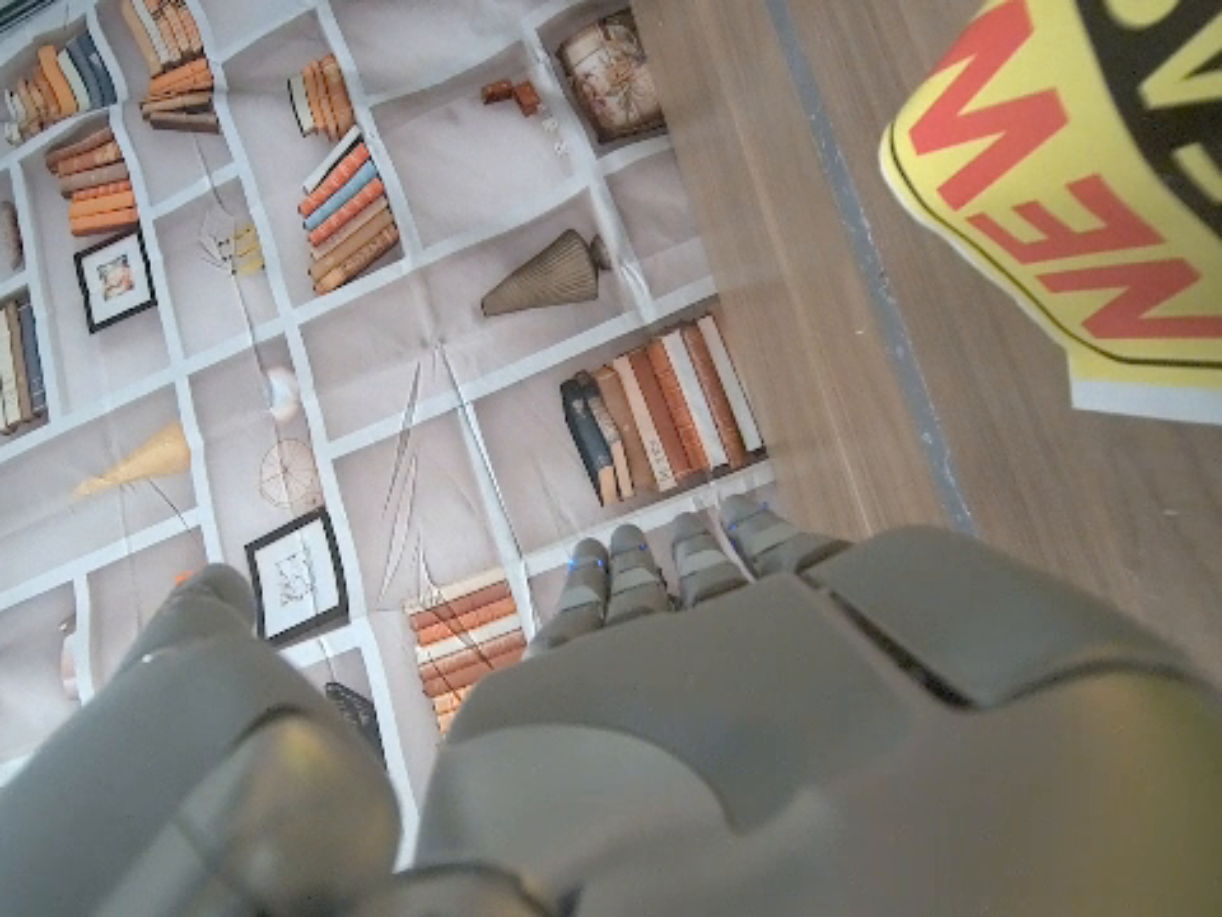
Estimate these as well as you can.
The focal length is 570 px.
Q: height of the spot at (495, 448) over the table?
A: approx. 24 cm
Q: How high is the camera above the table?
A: approx. 14 cm
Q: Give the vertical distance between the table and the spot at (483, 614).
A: approx. 28 cm
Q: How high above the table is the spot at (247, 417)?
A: approx. 49 cm
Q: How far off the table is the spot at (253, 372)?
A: approx. 47 cm
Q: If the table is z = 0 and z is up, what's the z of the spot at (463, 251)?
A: approx. 22 cm
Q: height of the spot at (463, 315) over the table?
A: approx. 24 cm
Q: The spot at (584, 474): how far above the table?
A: approx. 16 cm
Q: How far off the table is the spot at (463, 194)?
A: approx. 21 cm
